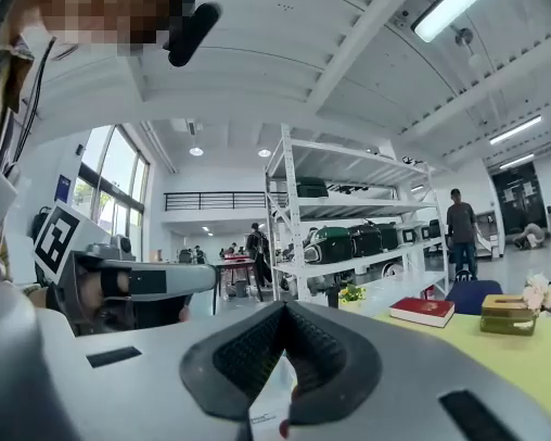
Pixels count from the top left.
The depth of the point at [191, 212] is 680 centimetres.
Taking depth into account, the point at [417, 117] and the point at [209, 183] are 742 centimetres apart.
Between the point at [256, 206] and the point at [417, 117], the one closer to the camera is the point at [417, 117].
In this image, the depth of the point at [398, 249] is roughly 118 centimetres.
